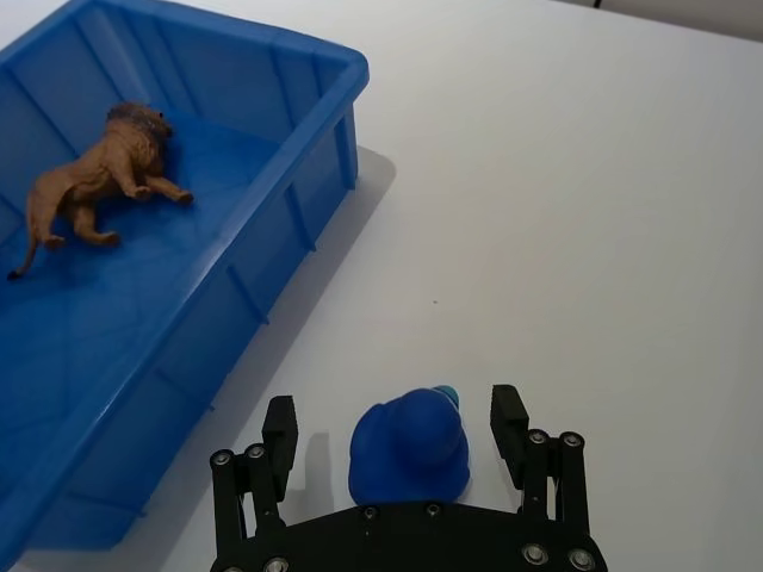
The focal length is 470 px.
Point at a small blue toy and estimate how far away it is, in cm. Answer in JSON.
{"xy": [409, 451], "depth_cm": 15.9}
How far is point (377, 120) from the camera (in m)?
0.30
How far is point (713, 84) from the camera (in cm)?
31.1
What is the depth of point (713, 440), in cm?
19.7
